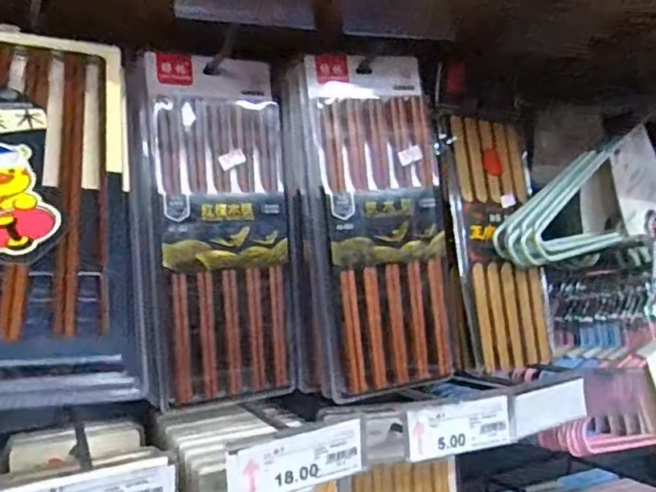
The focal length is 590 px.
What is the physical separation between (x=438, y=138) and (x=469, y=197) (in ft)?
0.22

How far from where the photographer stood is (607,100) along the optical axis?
772 mm

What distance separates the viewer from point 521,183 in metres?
0.65

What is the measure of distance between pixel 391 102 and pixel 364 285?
16.4cm

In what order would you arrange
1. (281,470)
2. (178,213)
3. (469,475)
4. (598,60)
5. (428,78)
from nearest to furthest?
(281,470)
(178,213)
(428,78)
(598,60)
(469,475)

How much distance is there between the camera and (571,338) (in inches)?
29.37

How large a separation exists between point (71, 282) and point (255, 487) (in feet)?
0.62

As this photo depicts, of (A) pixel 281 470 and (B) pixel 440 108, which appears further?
(B) pixel 440 108

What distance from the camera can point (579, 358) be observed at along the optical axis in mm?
684

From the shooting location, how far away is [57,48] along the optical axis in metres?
0.40

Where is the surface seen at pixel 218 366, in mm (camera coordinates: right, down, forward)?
(-92, 101, 500)

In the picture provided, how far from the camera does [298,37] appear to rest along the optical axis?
0.55 m

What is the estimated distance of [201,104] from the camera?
0.50m

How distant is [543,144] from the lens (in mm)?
800

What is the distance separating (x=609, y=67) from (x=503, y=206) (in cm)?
24.6

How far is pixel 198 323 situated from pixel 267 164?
5.93 inches

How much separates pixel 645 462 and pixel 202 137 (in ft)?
3.00

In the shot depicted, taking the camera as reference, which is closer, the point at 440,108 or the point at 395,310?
the point at 395,310

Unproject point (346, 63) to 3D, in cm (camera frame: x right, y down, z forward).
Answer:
(1.7, -15.9, 52.0)

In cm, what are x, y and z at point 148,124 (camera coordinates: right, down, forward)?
(-14.6, -9.9, 48.5)

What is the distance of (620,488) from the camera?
84.6 centimetres

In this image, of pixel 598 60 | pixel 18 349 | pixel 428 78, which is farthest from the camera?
pixel 598 60

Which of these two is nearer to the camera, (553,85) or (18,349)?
(18,349)
